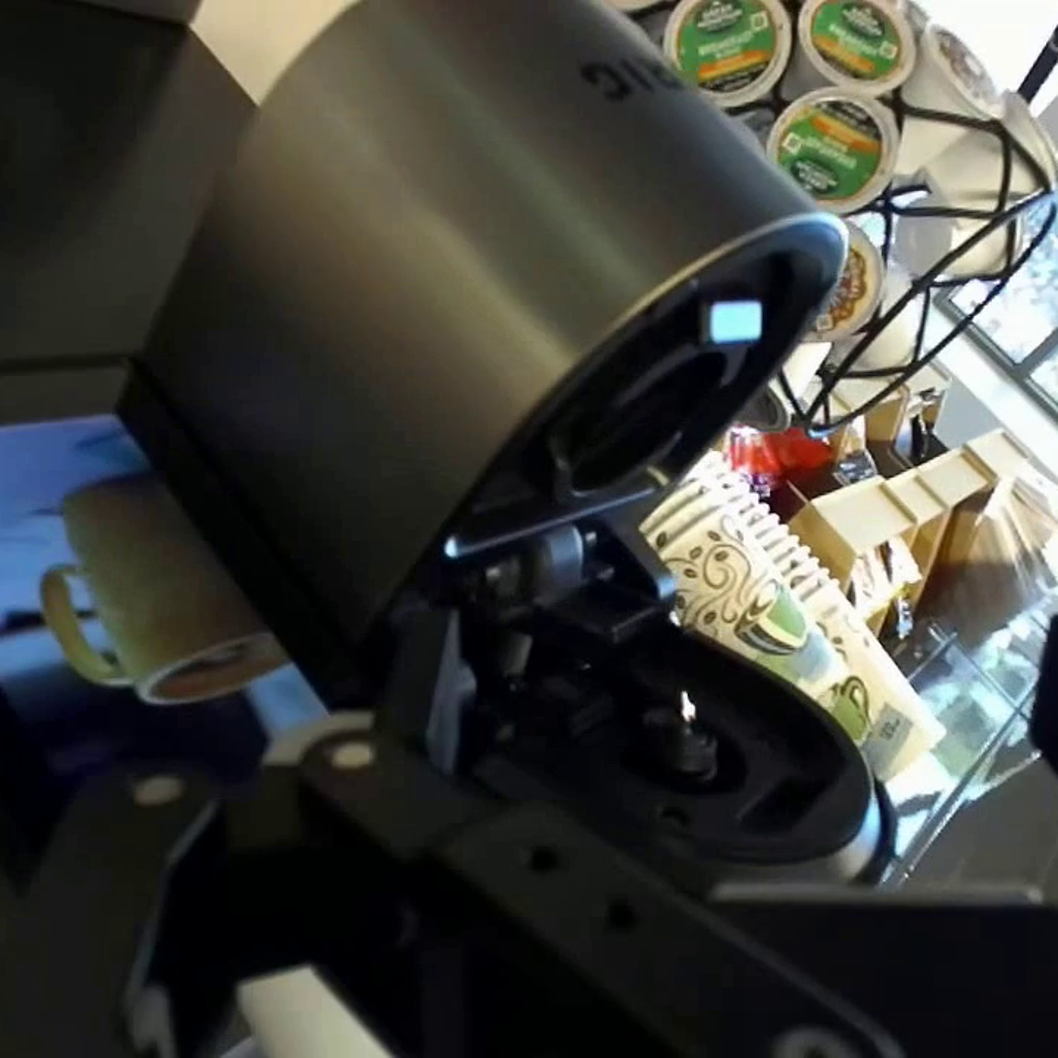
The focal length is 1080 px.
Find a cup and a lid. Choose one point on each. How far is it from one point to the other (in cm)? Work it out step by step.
Cup: pixel (190, 637), depth ≈ 20.5 cm
Lid: pixel (836, 134), depth ≈ 42.0 cm
Gap in the image plane ≈ 25.3 cm
Depth gap = 42.0 - 20.5 = 21.5 cm
Distance = sqrt(gap in the image plane^2 + depth gap^2) = sqrt(25.3^2 + 21.5^2) = 33.2 cm
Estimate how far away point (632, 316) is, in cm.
20.0
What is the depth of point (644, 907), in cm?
8.6
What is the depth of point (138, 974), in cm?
8.4
